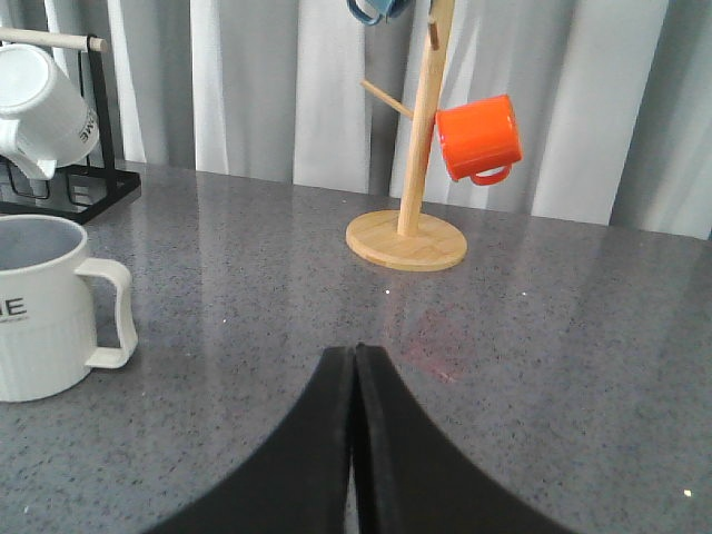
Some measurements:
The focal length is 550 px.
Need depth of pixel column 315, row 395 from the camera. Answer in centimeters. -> The camera is 9.1 cm from pixel column 315, row 395.
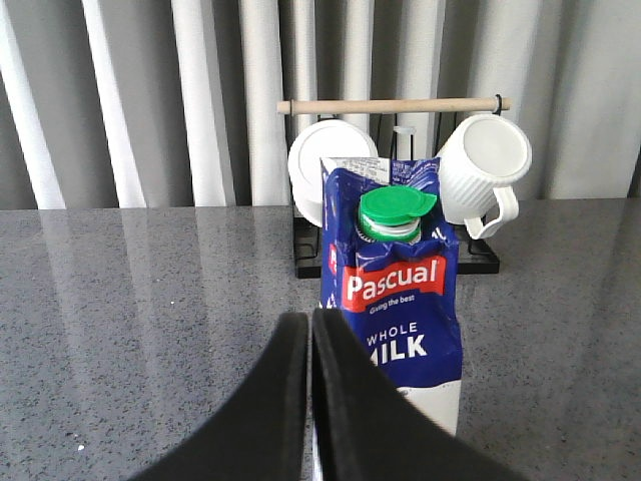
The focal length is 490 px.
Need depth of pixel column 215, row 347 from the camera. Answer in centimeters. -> The camera is 42.9 cm from pixel column 215, row 347.
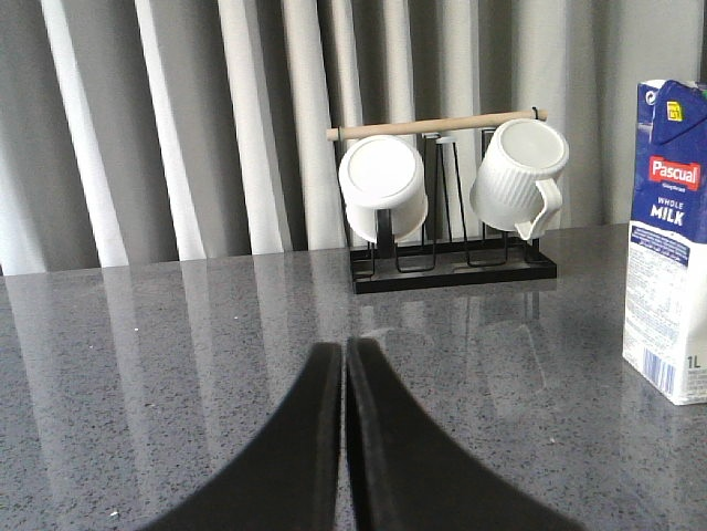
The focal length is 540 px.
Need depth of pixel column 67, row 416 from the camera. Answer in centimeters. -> The camera is 40.4 cm from pixel column 67, row 416.
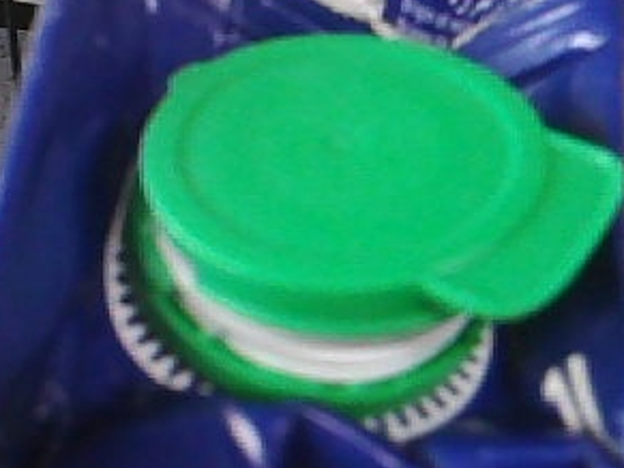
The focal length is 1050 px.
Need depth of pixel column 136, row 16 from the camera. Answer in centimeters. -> The camera is 7.8 cm from pixel column 136, row 16.
